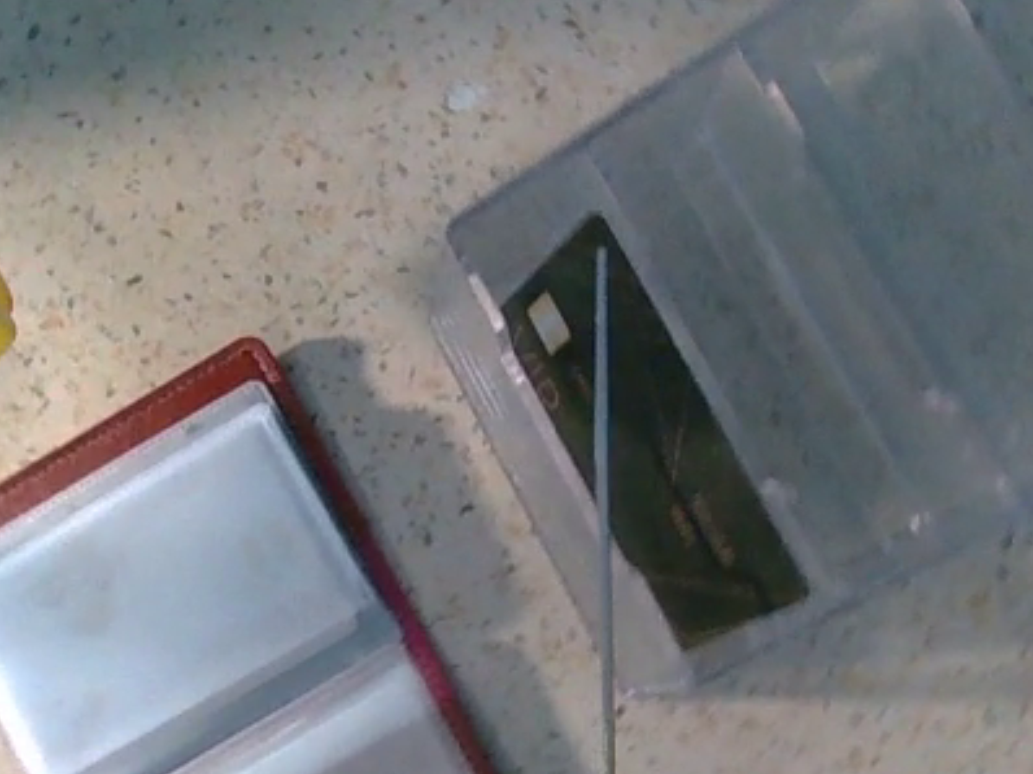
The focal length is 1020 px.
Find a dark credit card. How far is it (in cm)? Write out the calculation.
Location: (691, 523)
Edge pixels: (547, 264), (744, 621)
Size in the image = √((744 - 547)² + (621 - 264)²) = 408 px
Real size ≈ 8.4 cm
Distance from the camera = focal length × real size / size in the image = 1020 × 8.4 / 408 = 21.0 cm
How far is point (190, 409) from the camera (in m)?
0.24
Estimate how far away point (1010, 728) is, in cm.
22.7
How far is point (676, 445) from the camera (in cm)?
20.0
